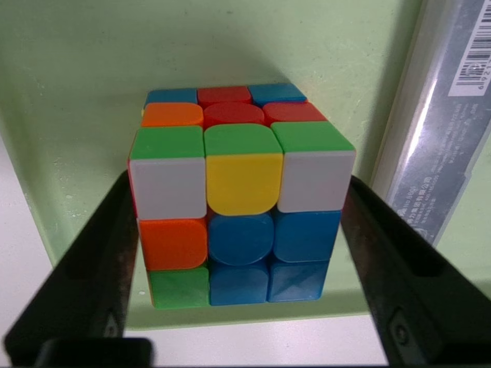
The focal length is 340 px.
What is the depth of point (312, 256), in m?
0.10
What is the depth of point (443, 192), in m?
0.14
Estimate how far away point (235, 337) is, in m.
0.21
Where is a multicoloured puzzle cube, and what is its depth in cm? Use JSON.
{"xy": [242, 157], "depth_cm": 7.8}
